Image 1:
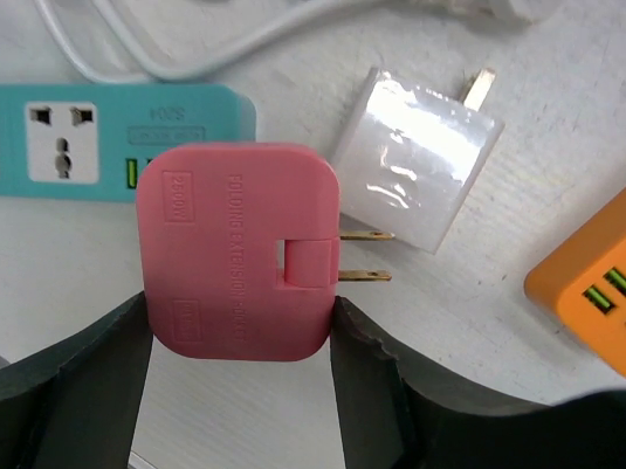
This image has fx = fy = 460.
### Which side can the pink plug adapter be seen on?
left

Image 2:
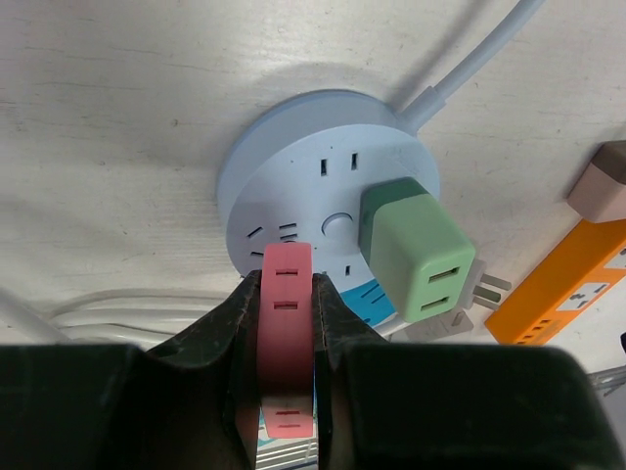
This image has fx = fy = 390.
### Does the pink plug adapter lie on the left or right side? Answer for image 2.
right

